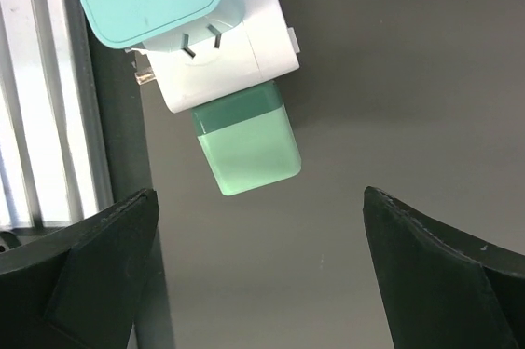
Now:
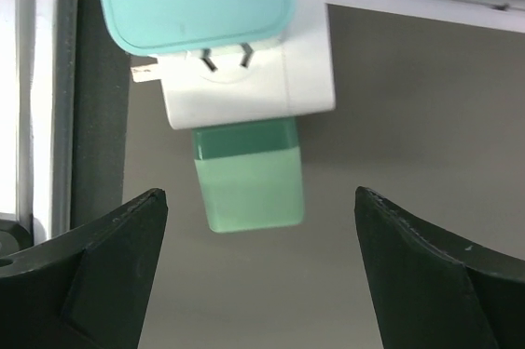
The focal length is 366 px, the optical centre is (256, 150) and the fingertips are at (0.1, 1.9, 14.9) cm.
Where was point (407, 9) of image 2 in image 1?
out of view
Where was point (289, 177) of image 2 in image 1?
[280, 134]
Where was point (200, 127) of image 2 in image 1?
[195, 106]
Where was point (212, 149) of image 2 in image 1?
[209, 124]
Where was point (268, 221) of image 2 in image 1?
[270, 178]
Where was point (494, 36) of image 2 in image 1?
out of view
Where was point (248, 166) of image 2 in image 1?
[243, 132]
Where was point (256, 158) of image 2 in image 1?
[248, 123]
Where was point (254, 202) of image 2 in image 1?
[254, 163]
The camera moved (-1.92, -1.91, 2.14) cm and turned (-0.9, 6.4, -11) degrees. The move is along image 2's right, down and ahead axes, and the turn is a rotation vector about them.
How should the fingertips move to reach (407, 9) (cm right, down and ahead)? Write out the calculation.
Match in image 1: out of view, so can't triangulate
Depth ~ 17.4 cm
Right of the camera ~ 7.3 cm
Down from the camera ~ -6.8 cm
From the fingertips = (right, down, depth) - fingertips = (7.3, -6.8, 17.4) - (0.1, 1.9, 14.9) = (7.2, -8.7, 2.5) cm
If I closed now, would that point be between the fingertips? no
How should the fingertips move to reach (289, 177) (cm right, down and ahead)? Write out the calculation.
Match in image 1: (280, 134)
Lens distortion: small
Corrected for the turn = (280, 134) rotated by (0.9, -6.4, 11) degrees = (242, 129)
Shift in y = 129 - 177 = -48 px
Pixels from centre = 129 - 150 = -21 px
Depth = (focal length * move down - pixels from centre * move ahead) / shift = (366 * (-1.91) - (-21) * 2.14) / (-48) = (-699.06 - (-44.94)) / (-48) = -654.12 / (-48) = 13.6 cm
Right of the camera = (x - centre x) * depth / focal length = (289 - 256) * 13.6 / 366 = 1.2 cm
Down from the camera = (y - centre y) * depth / focal length = (177 - 150) * 13.6 / 366 = 1.0 cm
From the fingertips = (right, down, depth) - fingertips = (1.2, 1.0, 13.6) - (0.1, 1.9, 14.9) = (1.1, -0.9, -1.3) cm
If I closed now, would that point be between the fingertips? maybe
